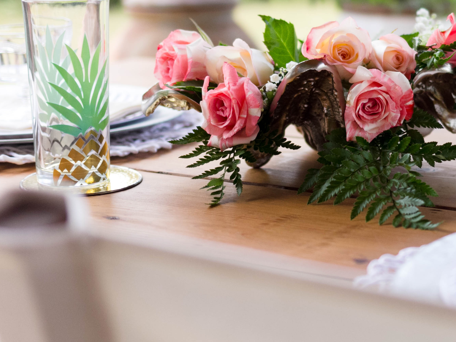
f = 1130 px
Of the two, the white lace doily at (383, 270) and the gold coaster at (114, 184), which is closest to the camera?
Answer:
The white lace doily is closer.
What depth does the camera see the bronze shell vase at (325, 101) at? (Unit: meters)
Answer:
It's about 0.859 m away.
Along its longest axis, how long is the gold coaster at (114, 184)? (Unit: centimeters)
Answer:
9.4 cm, roughly.
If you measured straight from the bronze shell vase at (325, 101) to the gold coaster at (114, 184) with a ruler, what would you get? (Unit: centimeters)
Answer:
About 17.8 cm apart.
